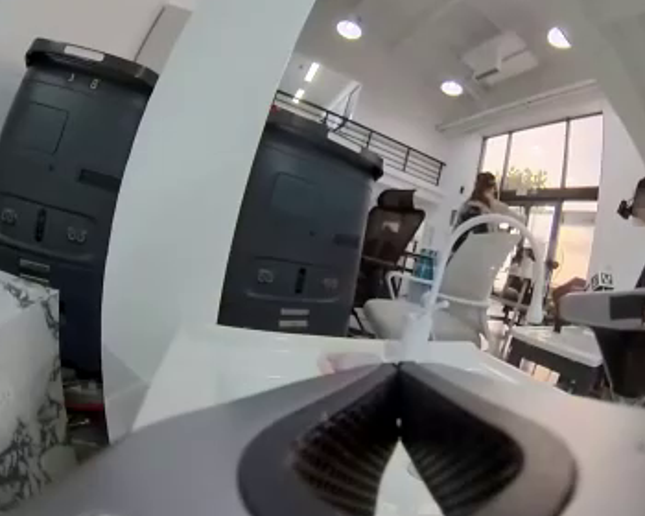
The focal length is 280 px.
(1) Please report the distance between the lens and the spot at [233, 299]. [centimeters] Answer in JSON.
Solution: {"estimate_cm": 81.3}
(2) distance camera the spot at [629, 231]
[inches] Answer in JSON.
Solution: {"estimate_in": 113.6}
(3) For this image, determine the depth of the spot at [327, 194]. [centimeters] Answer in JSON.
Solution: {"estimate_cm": 89.7}
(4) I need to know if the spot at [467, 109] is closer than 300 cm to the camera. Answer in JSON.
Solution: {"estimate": false}
